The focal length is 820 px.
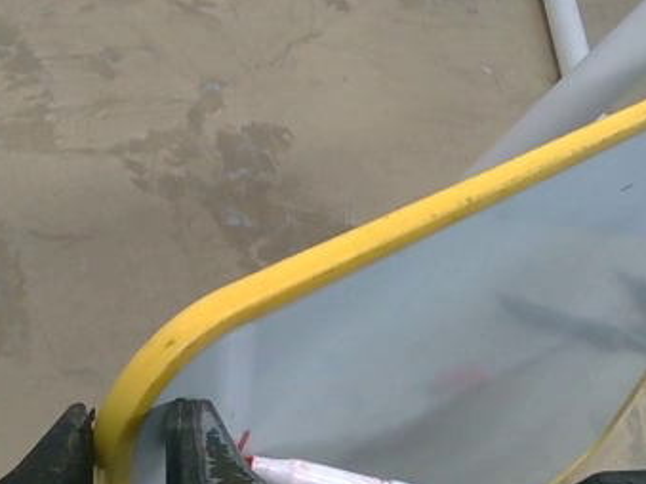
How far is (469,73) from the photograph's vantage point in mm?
682

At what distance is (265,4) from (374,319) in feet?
1.560

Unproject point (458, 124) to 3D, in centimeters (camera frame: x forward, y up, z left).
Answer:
(64.3, 8.7, -9.8)

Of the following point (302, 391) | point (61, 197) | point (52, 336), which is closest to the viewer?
point (302, 391)

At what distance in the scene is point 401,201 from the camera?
22.51 inches

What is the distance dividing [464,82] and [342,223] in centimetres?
20.2

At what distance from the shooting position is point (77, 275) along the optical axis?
1.396ft

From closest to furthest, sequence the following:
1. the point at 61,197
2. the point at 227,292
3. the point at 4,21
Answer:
1. the point at 227,292
2. the point at 61,197
3. the point at 4,21

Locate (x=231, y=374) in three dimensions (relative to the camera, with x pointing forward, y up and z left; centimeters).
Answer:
(14.8, -2.4, 1.7)

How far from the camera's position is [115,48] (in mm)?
521

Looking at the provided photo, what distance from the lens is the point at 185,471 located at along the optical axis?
10.4 centimetres

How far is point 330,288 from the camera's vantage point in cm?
15.8

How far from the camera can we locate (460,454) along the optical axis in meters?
0.289

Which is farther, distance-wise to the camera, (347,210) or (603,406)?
(347,210)

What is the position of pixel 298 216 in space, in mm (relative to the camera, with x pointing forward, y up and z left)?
(522, 16, 18)

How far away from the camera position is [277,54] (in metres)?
0.590

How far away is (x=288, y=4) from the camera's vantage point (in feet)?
2.045

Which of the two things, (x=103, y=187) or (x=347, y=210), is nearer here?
(x=103, y=187)

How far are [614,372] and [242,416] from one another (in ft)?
0.858

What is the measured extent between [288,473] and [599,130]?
0.114 meters

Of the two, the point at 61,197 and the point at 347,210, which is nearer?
the point at 61,197

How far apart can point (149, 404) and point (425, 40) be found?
586mm

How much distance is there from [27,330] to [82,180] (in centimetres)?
10.2
